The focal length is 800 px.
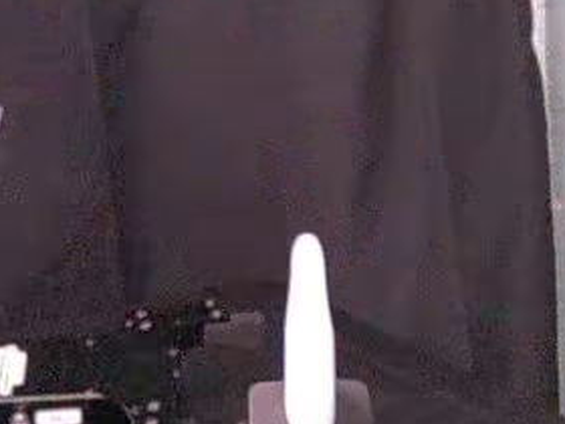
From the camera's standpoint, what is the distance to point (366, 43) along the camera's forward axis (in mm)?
866

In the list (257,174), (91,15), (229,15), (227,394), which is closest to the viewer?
(227,394)

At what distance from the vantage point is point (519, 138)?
883 millimetres

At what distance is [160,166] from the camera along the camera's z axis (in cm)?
84.6

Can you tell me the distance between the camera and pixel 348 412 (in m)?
0.151

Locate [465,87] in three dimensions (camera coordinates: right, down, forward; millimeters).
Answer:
(203, -139, 882)

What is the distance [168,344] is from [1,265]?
0.444 meters

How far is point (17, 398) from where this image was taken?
381 mm

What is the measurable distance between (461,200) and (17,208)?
48.5 cm

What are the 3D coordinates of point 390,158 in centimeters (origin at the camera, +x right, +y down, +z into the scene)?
(12.1, -6.2, 90.3)

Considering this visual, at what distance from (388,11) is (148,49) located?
26.8cm

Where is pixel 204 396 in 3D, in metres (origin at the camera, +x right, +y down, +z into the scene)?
(-0.062, 0.145, 0.653)

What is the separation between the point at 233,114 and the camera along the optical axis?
0.857 metres

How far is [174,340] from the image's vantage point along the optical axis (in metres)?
0.435

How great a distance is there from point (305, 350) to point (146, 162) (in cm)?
70.9

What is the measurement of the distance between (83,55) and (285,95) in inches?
8.77

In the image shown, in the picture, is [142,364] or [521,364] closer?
[142,364]

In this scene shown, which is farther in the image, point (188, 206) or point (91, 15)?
point (188, 206)

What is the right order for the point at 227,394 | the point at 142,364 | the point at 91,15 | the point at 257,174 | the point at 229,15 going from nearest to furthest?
the point at 142,364 < the point at 227,394 < the point at 91,15 < the point at 229,15 < the point at 257,174

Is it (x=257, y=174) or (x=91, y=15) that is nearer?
(x=91, y=15)

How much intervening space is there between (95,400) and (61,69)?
18.39 inches

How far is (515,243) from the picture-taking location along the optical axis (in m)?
0.905

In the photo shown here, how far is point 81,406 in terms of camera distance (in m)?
0.390
